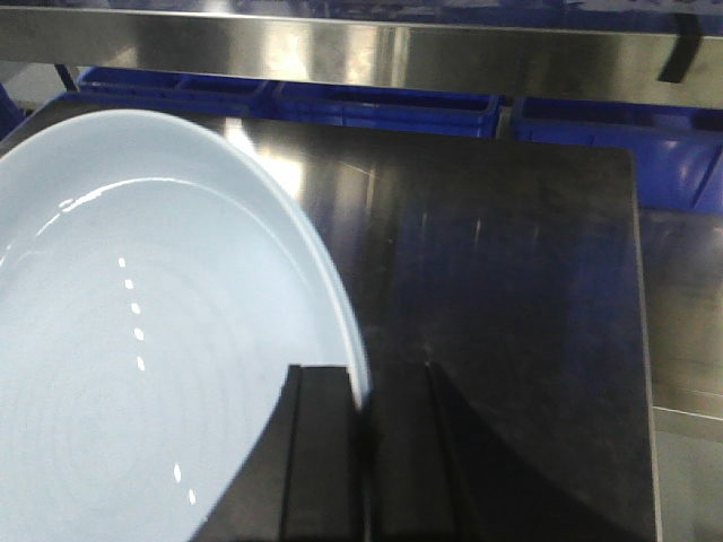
### What depth would a depth sensor at the camera report for the pale plate near [147, 339]?
A. 1067 millimetres
B. 309 millimetres
C. 575 millimetres
D. 167 millimetres
D

### Find the distance between the spot at pixel [546, 188] and the camera.
A. 503 millimetres
B. 252 millimetres
C. 179 millimetres
D. 356 millimetres
A

### Estimate how far from the lens the spot at pixel [99, 167] is.
A. 167 millimetres
B. 356 millimetres
A

